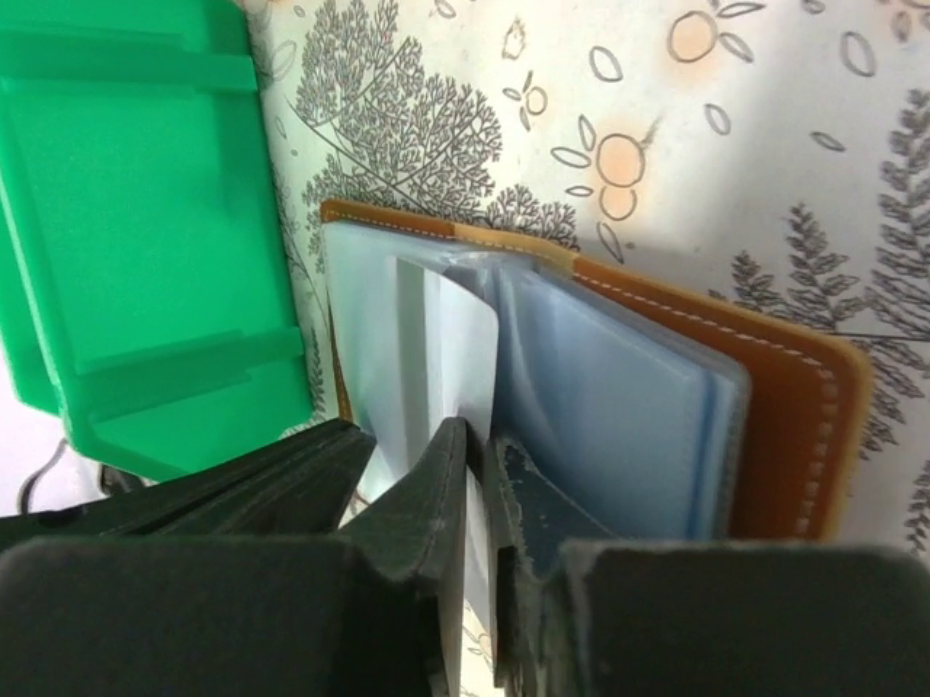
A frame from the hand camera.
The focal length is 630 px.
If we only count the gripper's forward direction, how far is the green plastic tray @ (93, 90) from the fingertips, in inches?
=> 3.4 inches
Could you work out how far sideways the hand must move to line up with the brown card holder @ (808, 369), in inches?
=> 1.9 inches right
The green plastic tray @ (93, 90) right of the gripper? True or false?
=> false
